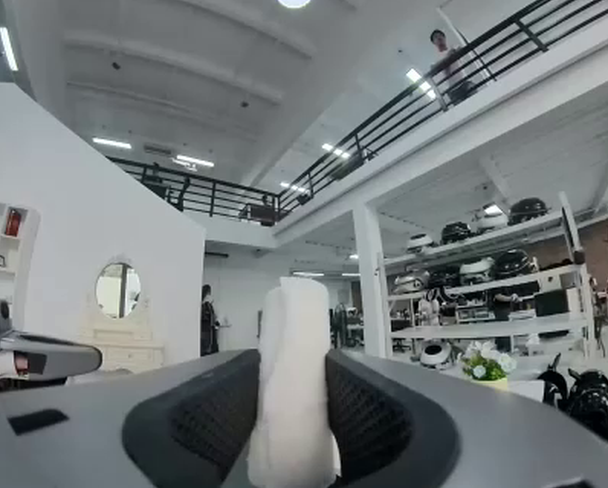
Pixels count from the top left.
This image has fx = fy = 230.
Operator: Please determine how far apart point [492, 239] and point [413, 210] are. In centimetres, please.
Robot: 207.4 centimetres
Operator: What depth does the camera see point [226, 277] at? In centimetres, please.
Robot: 542.4 centimetres
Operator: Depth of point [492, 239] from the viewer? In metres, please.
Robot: 1.796 metres
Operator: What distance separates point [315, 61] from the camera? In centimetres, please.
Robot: 442.6 centimetres
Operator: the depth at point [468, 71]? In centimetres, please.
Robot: 197.6 centimetres
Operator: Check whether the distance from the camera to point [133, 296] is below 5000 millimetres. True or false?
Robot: true
